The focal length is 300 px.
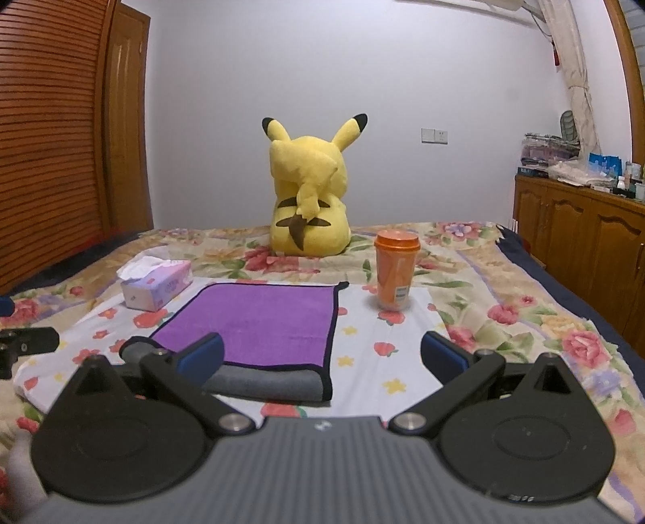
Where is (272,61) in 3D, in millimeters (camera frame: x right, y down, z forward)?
(-326, -1261, 1515)

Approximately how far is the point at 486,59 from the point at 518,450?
2.133m

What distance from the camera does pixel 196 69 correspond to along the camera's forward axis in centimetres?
154.8

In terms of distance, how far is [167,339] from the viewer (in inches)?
16.36

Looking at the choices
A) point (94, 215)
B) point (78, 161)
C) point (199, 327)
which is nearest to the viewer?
point (199, 327)

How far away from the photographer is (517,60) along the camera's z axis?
1.312m

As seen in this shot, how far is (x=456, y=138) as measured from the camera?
158.6 cm

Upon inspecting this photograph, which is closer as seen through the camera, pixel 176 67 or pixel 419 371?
pixel 419 371

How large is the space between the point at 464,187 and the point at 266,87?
1.380 metres

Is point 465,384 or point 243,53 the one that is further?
point 243,53

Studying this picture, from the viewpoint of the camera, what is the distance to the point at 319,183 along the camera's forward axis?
772 mm

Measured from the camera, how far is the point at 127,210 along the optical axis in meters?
1.633

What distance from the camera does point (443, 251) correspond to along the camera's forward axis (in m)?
0.883

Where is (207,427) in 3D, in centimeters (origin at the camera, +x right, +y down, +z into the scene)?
(-2.6, 3.6, 5.6)

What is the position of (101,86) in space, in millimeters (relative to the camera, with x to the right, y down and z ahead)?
(-846, -677, 732)

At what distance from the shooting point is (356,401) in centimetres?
31.5

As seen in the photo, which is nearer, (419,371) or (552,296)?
(419,371)

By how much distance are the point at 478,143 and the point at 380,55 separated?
809 mm

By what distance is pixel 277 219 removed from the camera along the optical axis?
2.791 ft

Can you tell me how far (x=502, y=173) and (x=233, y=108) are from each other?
69.50 inches

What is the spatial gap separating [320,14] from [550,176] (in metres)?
1.676

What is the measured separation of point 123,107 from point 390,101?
1.720m

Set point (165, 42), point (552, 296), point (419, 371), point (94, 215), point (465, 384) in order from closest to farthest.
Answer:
point (465, 384)
point (419, 371)
point (552, 296)
point (94, 215)
point (165, 42)
